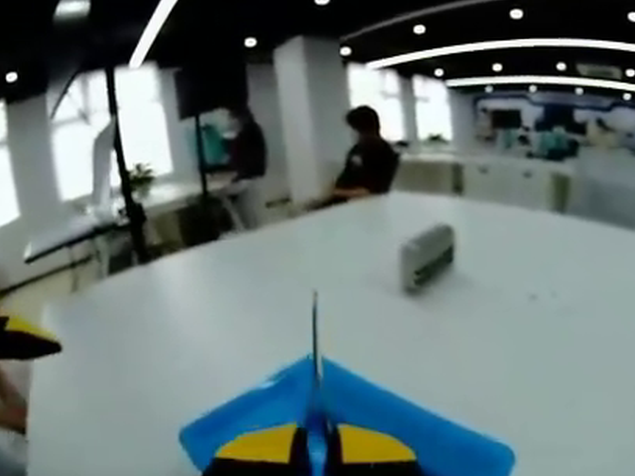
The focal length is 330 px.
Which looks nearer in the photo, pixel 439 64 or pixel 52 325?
pixel 52 325

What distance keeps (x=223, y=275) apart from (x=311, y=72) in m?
3.668

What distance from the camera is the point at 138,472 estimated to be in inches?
7.21

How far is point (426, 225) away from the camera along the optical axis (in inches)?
29.20

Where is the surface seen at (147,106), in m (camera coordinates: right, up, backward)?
(-2.117, 1.685, -3.535)

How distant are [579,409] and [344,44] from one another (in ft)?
16.133

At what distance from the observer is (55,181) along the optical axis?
9.735 feet

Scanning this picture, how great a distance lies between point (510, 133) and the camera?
4.361m

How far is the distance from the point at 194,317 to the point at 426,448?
1.170ft

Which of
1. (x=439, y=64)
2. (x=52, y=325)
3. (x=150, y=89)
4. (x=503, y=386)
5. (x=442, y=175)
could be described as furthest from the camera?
(x=439, y=64)

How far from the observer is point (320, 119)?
3.796 metres

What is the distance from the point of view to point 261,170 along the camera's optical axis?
2.573 metres

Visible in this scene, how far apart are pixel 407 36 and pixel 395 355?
16.026 feet

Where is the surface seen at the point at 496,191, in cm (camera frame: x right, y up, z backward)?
(141.0, 38.9, -232.0)

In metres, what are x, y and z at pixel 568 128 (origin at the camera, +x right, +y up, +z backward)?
(3.689, 1.692, -3.648)

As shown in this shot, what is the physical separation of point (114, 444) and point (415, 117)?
5.917m

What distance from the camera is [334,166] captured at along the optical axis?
4031mm

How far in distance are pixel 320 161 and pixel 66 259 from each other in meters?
3.378

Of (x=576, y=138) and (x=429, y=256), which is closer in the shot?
(x=429, y=256)

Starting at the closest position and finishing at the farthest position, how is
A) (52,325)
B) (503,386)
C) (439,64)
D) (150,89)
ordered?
(503,386) → (52,325) → (150,89) → (439,64)

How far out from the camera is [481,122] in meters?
4.770

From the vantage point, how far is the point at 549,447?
16.6cm

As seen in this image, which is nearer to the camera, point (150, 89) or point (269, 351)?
point (269, 351)
